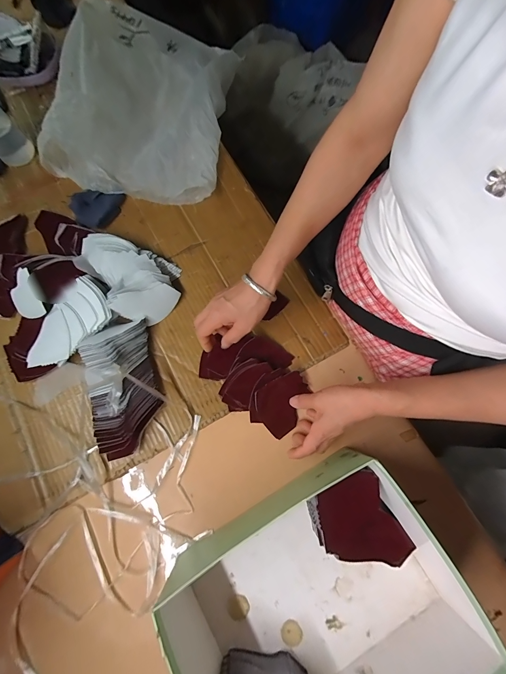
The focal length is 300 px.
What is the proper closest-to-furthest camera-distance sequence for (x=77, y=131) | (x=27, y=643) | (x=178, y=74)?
1. (x=27, y=643)
2. (x=77, y=131)
3. (x=178, y=74)

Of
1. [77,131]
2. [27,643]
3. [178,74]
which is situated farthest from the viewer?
[178,74]

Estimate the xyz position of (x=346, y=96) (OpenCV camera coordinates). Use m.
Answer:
(0.389, -1.006, 1.227)

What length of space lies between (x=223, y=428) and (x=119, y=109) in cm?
61.1

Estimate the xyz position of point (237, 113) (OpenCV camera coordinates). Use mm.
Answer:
(-71, -977, 1261)

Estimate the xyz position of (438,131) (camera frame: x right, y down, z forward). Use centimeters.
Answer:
(12.8, -14.3, 20.7)

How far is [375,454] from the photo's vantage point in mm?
473

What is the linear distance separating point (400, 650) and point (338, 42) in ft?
7.491

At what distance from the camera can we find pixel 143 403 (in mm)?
443

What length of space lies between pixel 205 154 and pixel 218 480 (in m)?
0.579

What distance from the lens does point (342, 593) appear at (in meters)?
0.428

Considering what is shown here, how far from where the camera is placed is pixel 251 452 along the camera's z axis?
1.535 ft

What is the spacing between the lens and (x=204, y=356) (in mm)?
480

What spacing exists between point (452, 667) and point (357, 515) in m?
0.188

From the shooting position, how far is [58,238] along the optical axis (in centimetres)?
51.0

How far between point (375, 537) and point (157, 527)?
29.4cm

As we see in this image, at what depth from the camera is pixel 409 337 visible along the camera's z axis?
0.373 meters

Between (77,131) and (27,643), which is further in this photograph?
(77,131)

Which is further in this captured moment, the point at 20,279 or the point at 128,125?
the point at 128,125

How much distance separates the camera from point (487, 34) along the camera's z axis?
0.165 m

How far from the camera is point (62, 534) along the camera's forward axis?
426mm

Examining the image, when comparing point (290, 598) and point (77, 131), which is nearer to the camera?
point (290, 598)

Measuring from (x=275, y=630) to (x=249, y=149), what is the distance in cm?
147.3
